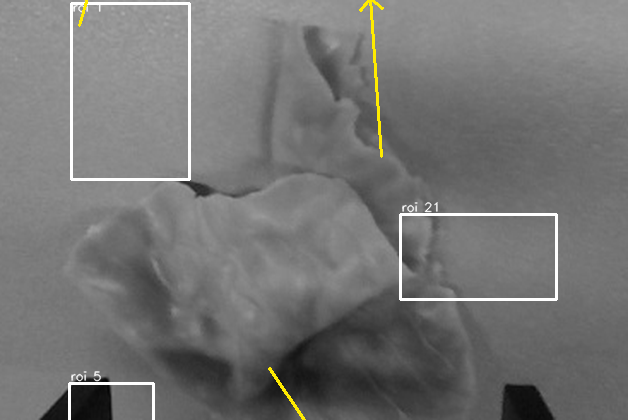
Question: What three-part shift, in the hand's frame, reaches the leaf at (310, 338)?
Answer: right by 0.001 m, then up by 0.018 m, then forward by 0.005 m

